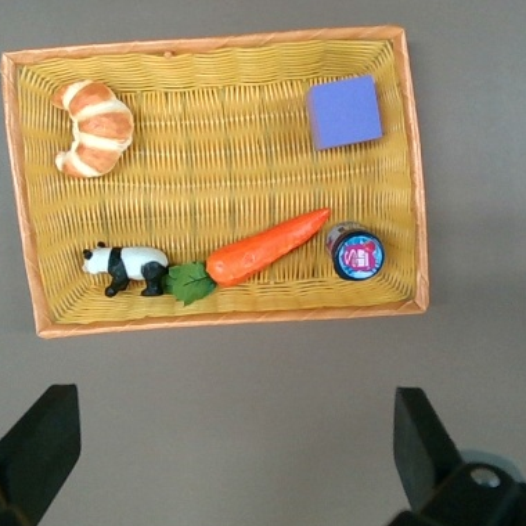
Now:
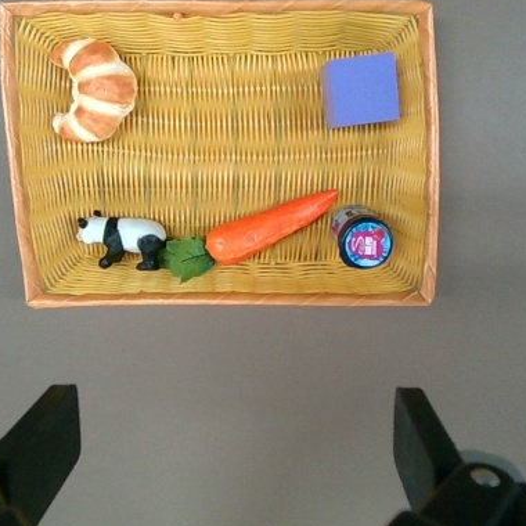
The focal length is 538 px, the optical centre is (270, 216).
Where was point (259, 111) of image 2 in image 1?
[250, 138]
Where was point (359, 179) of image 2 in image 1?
[349, 197]
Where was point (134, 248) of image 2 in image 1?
[138, 275]
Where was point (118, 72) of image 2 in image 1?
[115, 110]
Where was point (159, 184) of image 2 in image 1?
[159, 213]
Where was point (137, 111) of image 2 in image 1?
[135, 145]
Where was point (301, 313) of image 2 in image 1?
[302, 330]
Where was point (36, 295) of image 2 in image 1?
[46, 326]
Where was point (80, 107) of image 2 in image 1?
[81, 144]
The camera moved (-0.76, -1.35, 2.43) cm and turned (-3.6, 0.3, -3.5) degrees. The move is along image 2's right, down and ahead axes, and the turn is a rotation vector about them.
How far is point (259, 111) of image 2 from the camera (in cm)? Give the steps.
Same point in image 1: (250, 138)
Lens distortion: small
Without the rotation = (250, 138) rotated by (3.6, -0.3, 3.5) degrees = (253, 102)
Shift in y = 102 − 111 = -9 px, too small to triangulate
Depth ≈ 54.8 cm
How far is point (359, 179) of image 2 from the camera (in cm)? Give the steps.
Same point in image 1: (349, 197)
Lens distortion: small
Without the rotation = (349, 197) rotated by (3.6, -0.3, 3.5) degrees = (348, 168)
Shift in x = 348 − 359 = -11 px
Pixels from centre = 348 − 270 = 78 px
Depth = (focal length × move right − pixels from centre × move ahead) ÷ shift = (538 × (-0.76) − 78 × 2.43) ÷ (-11) = (-408.88 − 189.54) ÷ (-11) = -598.42 ÷ (-11) = 54.4 cm
